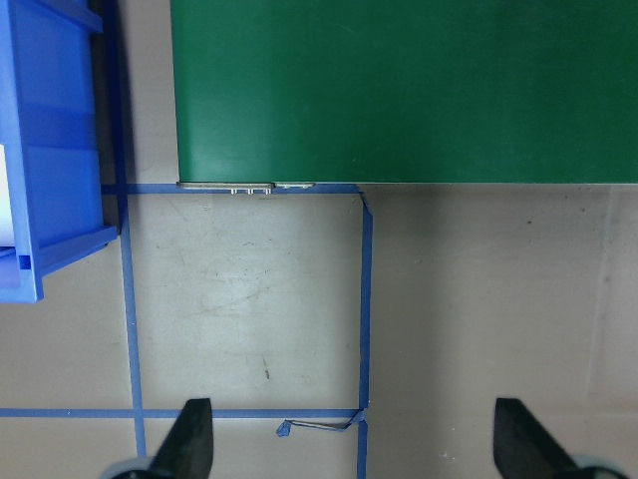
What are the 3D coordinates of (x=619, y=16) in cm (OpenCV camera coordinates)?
(23.5, -17.6, 36.4)

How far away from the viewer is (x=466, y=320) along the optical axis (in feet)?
1.587

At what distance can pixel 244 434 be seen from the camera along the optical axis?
510 millimetres

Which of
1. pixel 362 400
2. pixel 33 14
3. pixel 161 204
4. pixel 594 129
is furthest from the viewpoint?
pixel 362 400

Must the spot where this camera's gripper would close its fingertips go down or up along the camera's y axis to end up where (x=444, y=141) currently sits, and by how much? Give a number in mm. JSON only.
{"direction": "up", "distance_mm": 139}

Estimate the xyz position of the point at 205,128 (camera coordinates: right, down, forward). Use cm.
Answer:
(-9.6, -9.1, 37.9)

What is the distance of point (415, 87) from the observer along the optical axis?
0.374 m

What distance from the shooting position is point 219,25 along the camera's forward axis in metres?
0.364

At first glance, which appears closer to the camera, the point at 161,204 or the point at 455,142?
the point at 455,142

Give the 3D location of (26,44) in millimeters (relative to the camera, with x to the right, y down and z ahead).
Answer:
(-218, -142, 336)

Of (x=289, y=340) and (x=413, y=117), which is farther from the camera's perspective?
(x=289, y=340)

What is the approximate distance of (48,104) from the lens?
1.198ft

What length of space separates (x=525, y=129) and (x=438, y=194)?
106 mm

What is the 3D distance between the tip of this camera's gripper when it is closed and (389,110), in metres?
0.275

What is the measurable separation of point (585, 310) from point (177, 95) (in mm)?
450

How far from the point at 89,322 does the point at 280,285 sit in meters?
0.207

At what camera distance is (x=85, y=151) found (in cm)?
42.7

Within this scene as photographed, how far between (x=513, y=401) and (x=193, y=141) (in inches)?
12.55

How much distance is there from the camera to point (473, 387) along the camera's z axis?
498mm

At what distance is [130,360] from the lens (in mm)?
495

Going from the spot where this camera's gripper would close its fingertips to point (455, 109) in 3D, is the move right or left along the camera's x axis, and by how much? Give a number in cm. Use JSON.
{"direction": "right", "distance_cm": 9.6}

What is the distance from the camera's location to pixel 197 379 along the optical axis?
498 mm

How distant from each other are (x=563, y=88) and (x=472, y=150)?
0.087 m

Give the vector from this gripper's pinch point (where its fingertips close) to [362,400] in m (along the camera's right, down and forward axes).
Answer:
(0.031, 0.118, 0.342)

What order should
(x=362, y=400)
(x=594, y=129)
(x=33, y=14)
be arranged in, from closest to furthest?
(x=33, y=14) < (x=594, y=129) < (x=362, y=400)

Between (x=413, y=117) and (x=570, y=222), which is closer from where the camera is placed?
(x=413, y=117)

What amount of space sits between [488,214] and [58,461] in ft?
1.783
